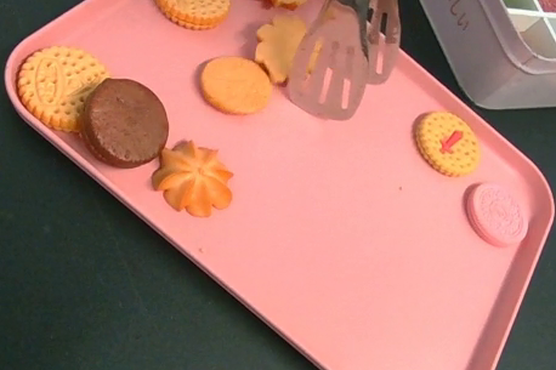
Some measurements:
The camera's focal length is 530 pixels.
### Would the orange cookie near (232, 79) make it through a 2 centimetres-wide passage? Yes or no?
no

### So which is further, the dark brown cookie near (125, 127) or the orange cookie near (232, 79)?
the orange cookie

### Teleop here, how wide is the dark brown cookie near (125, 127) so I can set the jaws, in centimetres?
4.1 centimetres

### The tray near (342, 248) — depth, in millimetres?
300 millimetres

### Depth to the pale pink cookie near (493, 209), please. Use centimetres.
34.1 centimetres

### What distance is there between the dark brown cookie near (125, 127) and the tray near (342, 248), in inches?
5.3 inches

